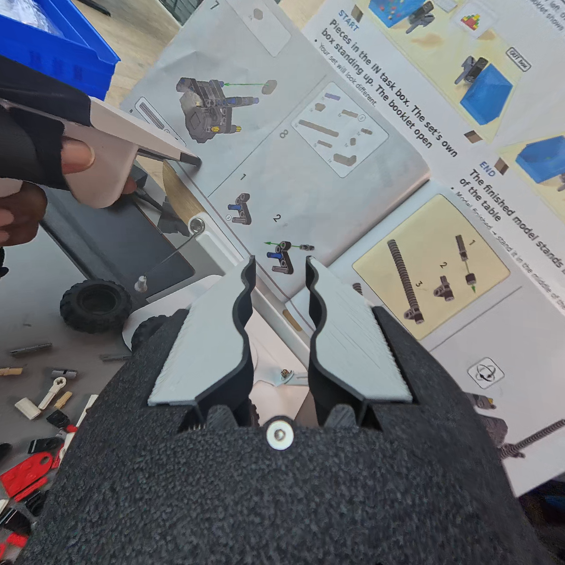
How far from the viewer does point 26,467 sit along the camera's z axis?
0.164 m

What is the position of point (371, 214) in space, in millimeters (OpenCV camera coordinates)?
(58, -44, 154)

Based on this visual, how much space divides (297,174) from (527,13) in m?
0.151

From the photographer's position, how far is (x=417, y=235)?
0.151 metres

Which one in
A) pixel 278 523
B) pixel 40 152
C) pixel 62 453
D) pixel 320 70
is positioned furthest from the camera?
pixel 62 453

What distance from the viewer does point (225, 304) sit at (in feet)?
0.314

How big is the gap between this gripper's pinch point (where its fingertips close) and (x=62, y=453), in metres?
0.219

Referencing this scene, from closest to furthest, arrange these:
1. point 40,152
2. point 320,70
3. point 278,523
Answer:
point 278,523, point 40,152, point 320,70

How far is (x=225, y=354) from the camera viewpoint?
0.245ft

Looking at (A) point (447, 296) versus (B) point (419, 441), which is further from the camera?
(A) point (447, 296)

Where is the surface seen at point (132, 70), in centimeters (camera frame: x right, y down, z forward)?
(-128.6, -182.2, 203.7)

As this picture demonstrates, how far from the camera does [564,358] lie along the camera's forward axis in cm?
15.1

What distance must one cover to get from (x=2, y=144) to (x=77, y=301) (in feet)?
0.483

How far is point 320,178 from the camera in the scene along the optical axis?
0.513ft

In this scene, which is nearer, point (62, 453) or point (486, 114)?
point (486, 114)

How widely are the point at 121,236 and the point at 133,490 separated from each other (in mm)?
339

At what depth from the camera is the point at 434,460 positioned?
0.051 m

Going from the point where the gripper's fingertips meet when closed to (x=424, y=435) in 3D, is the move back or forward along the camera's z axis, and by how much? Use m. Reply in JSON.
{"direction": "back", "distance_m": 0.097}

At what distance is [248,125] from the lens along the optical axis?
16.2 centimetres

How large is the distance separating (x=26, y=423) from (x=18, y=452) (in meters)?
0.019

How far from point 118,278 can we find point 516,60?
1.235 ft

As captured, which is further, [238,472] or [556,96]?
[556,96]

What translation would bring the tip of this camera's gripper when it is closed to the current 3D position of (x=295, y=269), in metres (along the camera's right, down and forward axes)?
(0.009, 0.006, 0.011)

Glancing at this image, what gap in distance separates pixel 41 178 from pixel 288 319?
0.531 ft

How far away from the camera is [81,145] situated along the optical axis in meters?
0.134

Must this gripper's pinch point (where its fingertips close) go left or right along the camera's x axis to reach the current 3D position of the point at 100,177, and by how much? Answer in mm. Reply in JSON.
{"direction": "left", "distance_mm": 113}

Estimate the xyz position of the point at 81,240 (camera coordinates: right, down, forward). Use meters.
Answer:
(-0.235, -0.049, 0.277)
